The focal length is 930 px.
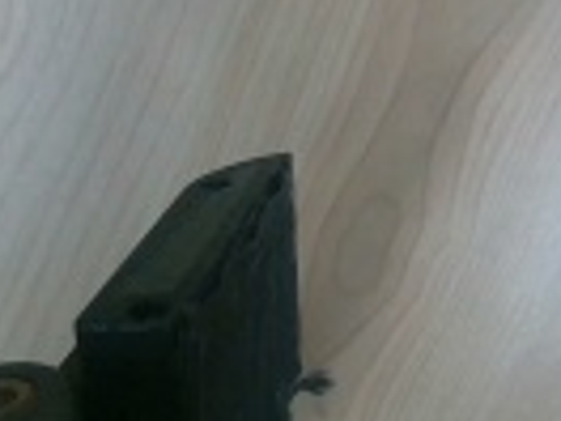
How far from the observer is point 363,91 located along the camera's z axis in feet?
0.71

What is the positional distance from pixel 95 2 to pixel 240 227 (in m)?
0.15

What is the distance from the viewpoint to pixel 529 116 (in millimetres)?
212

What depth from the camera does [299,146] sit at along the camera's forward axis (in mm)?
221

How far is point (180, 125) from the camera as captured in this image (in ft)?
0.74

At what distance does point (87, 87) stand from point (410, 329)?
9.5 cm

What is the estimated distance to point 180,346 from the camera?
73 millimetres

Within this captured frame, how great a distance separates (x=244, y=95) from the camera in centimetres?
22.2

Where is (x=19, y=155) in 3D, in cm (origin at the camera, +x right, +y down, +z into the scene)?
(-6.0, -1.3, 23.2)

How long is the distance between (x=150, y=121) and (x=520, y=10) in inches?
3.56

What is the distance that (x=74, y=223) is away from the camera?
0.764 ft

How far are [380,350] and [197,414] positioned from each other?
155mm

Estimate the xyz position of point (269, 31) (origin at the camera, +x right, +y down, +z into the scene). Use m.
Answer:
(-0.002, -0.042, 0.219)

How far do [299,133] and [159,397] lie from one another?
0.15 metres

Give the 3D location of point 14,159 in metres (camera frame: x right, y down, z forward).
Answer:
(-0.061, -0.012, 0.233)

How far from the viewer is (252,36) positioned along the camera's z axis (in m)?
0.22

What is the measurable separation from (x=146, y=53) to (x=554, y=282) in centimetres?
11.1

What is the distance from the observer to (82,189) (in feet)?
0.76
